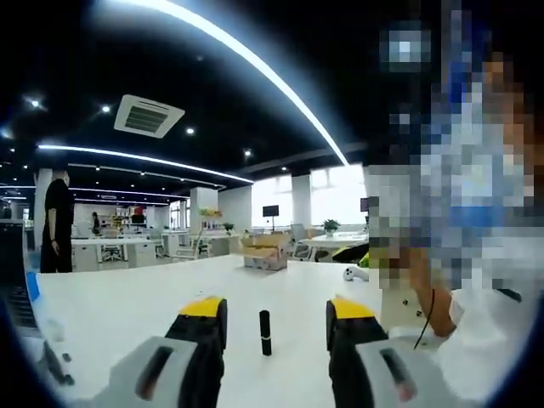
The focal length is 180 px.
- camera depth of pixel column 364, row 138: 11.9 feet
- Euclidean distance pixel column 318, row 148 to pixel column 134, row 151: 15.3 feet
- depth at pixel column 341, row 124: 10.3 feet
- pixel column 305, row 91 vs pixel column 318, row 148 farther: Pixel column 318, row 148
